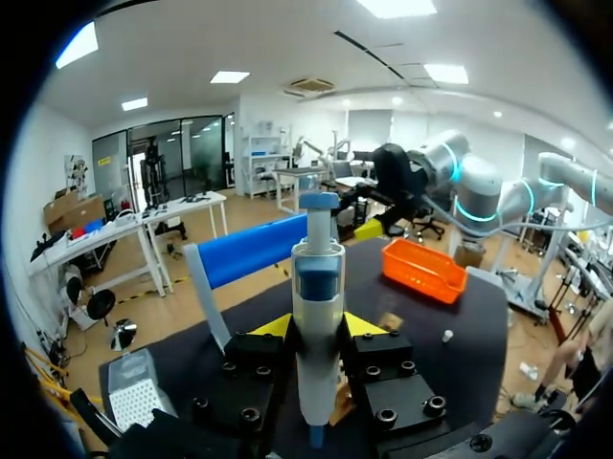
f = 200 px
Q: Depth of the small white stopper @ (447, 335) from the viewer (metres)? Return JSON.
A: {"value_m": 0.38}
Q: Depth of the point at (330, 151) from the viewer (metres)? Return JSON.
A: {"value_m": 3.29}
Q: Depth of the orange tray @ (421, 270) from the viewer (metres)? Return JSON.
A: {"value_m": 0.54}
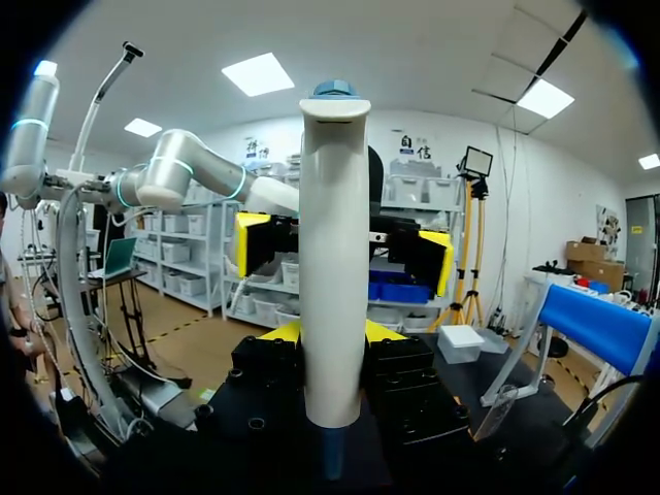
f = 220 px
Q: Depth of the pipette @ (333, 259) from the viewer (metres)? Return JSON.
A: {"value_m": 0.07}
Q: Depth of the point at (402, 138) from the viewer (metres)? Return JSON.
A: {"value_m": 2.24}
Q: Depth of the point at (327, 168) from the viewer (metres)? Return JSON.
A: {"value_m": 0.07}
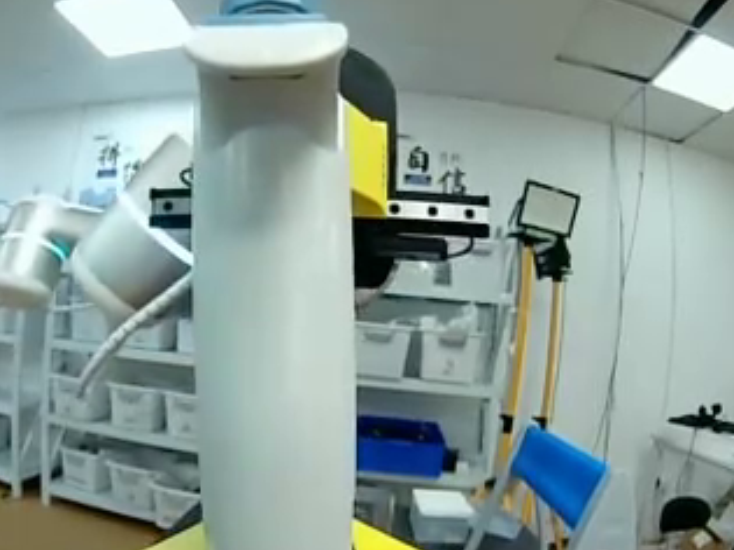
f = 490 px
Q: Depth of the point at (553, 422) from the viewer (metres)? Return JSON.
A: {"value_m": 2.63}
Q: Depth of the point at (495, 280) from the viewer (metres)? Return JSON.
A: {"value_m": 2.20}
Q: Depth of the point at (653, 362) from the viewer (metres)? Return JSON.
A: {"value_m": 2.67}
